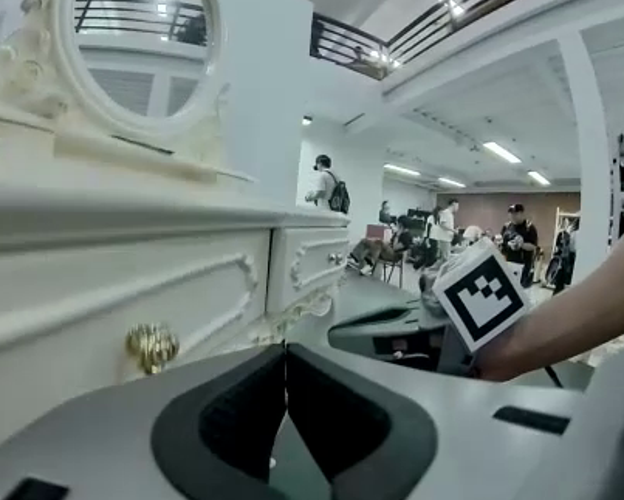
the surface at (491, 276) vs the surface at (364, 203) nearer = The surface at (491, 276)
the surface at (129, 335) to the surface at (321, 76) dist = 338 cm
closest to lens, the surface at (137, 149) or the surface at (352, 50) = The surface at (137, 149)
